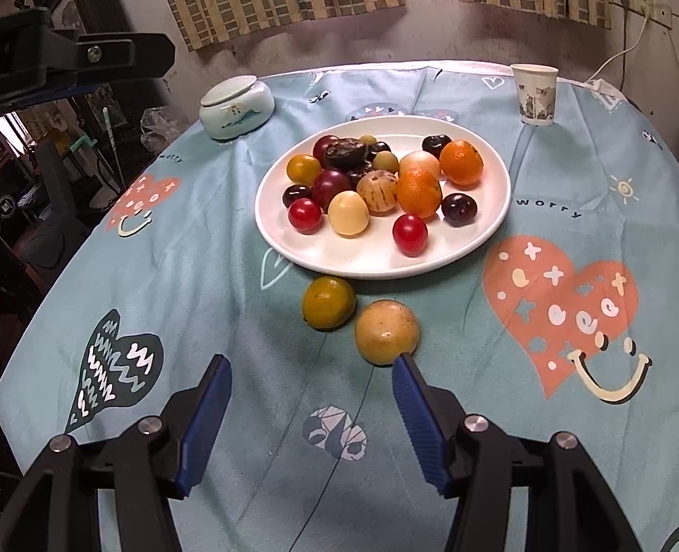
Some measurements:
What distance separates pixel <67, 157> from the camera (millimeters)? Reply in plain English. I'd estimate 2062mm.
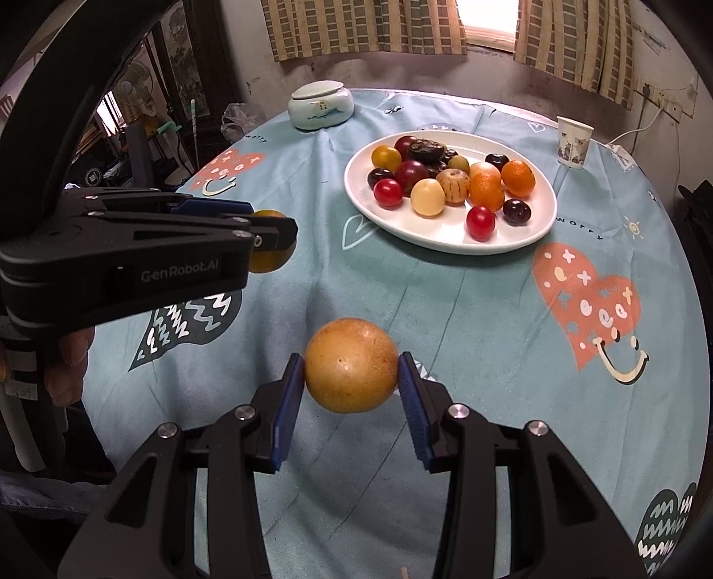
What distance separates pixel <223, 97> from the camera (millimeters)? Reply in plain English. I'd estimate 1178mm.
